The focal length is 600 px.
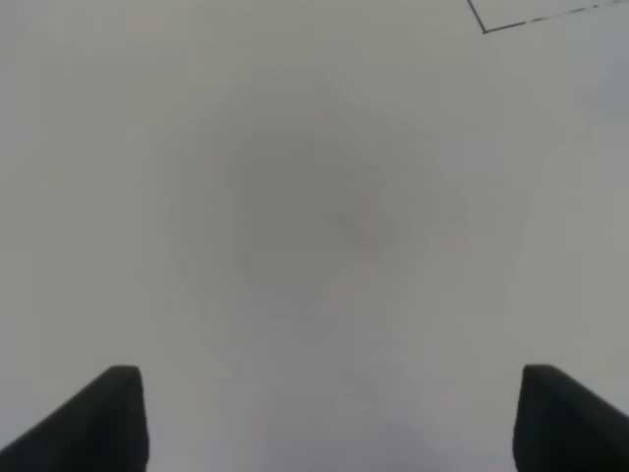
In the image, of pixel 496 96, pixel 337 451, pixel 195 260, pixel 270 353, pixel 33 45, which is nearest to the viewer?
pixel 337 451

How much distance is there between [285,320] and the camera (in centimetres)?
39.5

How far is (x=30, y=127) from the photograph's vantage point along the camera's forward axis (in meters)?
0.519

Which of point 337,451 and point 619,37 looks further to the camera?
point 619,37

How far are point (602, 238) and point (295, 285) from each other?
206 mm

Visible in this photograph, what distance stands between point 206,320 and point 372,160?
0.171 metres

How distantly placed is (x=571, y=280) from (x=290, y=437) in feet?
0.664

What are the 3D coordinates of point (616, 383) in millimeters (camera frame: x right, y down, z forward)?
(175, 87, 349)

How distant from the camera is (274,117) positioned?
490 millimetres

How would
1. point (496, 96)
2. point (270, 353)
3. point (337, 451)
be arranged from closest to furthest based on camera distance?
point (337, 451) → point (270, 353) → point (496, 96)

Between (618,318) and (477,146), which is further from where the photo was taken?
(477,146)

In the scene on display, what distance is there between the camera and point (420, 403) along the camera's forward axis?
14.03 inches

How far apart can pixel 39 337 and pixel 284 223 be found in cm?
18.4

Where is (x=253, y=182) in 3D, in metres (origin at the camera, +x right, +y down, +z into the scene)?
(-0.046, -0.039, 0.459)

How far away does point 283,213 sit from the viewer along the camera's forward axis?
440 millimetres

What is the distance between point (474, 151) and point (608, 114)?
0.342ft

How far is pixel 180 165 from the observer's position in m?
0.477

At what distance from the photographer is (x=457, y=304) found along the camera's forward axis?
1.267 ft

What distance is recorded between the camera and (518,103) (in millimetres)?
466

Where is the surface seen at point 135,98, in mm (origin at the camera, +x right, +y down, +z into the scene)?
(-155, -116, 522)

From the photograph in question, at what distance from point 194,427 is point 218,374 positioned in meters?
0.035

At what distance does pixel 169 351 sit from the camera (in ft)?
1.289

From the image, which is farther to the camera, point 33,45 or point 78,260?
point 33,45
